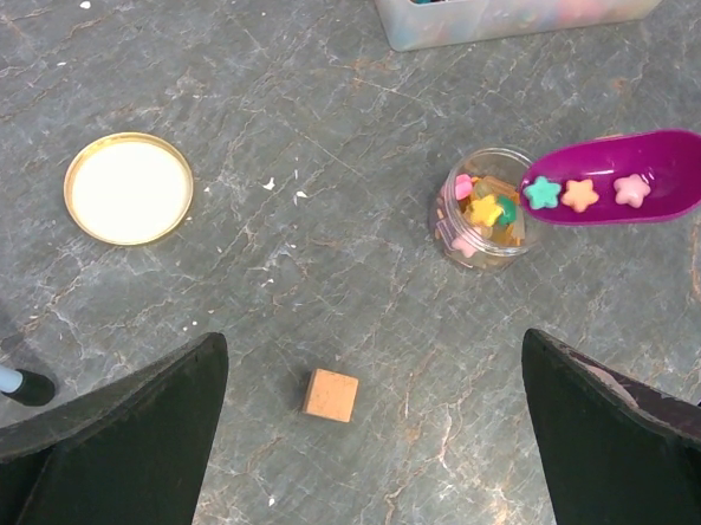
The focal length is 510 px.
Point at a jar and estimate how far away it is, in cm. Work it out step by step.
Position in the image: (480, 246)
Opposite edges: (476, 150), (490, 269)
Span in pixels = √((490 - 476)² + (269 - 150)²) = 120 px
True span ≈ 9.2 cm
Distance = focal length · true span / span in pixels = 510 · 9.2 / 120 = 39.1 cm
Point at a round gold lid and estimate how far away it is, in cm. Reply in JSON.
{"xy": [129, 179], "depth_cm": 36.9}
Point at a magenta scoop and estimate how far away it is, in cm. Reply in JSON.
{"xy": [686, 164], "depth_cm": 32.8}
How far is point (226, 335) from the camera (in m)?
0.361
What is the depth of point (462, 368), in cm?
39.3
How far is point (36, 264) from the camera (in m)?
0.345
